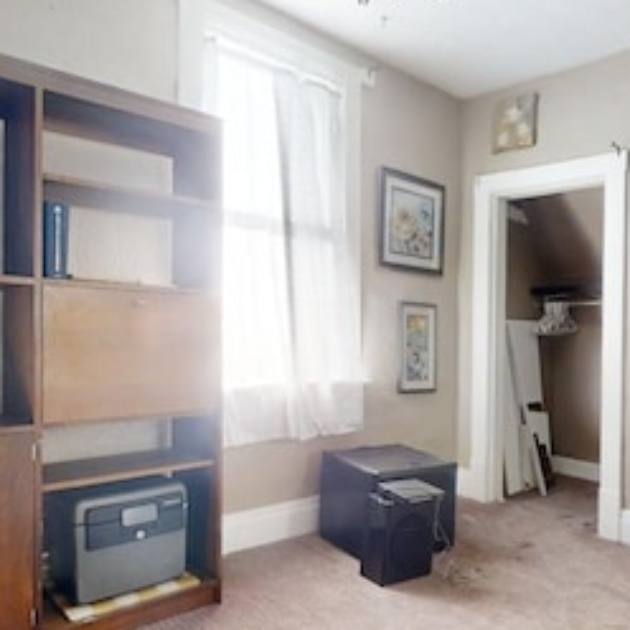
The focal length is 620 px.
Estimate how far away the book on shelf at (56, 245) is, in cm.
212.7
